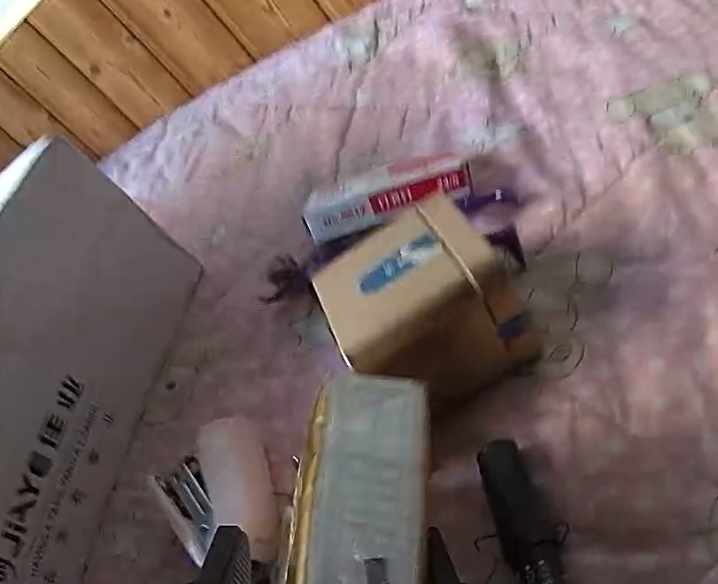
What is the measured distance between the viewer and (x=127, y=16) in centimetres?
47.7

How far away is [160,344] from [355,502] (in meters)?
0.216

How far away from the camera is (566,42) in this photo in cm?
27.7

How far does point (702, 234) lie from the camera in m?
0.165

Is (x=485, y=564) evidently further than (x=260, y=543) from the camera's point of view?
No

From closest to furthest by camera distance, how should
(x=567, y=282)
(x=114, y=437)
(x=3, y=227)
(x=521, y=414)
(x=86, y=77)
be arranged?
1. (x=521, y=414)
2. (x=567, y=282)
3. (x=3, y=227)
4. (x=114, y=437)
5. (x=86, y=77)

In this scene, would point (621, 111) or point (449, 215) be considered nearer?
point (449, 215)

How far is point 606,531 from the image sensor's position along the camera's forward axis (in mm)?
125

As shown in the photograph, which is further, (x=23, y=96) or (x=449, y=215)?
(x=23, y=96)

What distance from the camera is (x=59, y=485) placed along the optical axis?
8.31 inches

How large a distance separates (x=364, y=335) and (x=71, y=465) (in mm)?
165

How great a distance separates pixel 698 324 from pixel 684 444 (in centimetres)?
4.0

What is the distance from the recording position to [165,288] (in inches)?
11.33

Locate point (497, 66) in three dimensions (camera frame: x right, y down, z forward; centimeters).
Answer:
(8.0, -13.4, 29.2)

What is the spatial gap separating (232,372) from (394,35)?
288 millimetres

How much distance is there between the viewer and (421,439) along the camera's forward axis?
103 mm

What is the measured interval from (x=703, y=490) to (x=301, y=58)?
0.435 m

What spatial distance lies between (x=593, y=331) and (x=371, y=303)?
0.073 meters

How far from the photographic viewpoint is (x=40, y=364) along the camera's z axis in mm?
214

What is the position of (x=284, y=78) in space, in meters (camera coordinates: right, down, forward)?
(-0.060, -0.186, 0.443)

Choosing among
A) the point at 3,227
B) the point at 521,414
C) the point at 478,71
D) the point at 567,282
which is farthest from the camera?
the point at 478,71

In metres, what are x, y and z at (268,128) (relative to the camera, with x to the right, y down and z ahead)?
(-0.065, -0.124, 0.393)

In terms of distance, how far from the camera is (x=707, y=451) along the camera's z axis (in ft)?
0.404
